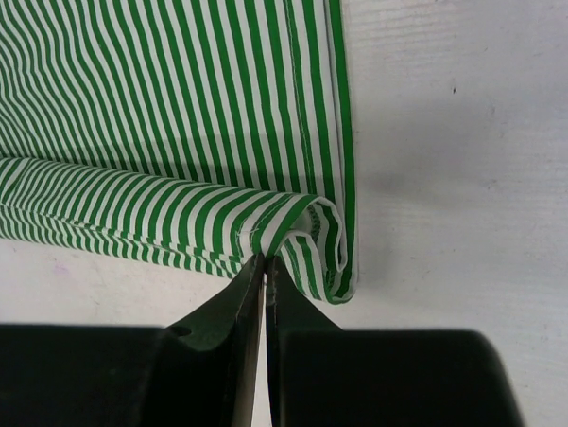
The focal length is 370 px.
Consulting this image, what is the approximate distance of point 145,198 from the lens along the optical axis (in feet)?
0.672

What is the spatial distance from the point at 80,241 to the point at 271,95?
18.1 centimetres

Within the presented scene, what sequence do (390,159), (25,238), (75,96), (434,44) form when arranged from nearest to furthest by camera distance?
1. (434,44)
2. (390,159)
3. (75,96)
4. (25,238)

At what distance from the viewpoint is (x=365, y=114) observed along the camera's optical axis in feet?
0.539

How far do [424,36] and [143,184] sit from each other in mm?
162

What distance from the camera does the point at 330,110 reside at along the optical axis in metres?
0.170

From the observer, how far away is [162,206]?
0.195 m

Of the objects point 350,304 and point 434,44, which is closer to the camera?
point 434,44

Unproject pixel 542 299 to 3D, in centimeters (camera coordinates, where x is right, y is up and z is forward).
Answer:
(11.8, -3.9, 16.6)

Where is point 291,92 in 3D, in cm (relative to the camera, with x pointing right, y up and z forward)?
(0.4, 5.7, 17.5)

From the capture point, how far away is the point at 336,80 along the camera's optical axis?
163mm

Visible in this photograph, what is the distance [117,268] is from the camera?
30.8 centimetres

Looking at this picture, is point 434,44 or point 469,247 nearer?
point 434,44

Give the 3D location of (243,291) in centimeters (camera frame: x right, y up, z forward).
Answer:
(-1.1, -2.1, 10.2)

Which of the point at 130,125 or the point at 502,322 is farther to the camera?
the point at 130,125

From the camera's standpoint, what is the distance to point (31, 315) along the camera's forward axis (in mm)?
439

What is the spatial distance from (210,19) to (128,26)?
53 mm

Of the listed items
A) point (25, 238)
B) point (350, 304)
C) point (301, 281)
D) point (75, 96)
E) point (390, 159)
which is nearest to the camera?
point (390, 159)

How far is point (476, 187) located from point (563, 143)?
3.3 cm

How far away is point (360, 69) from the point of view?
15.7 cm

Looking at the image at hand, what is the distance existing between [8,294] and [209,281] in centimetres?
33.8

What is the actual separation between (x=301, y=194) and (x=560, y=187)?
106 mm

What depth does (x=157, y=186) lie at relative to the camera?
0.209 meters
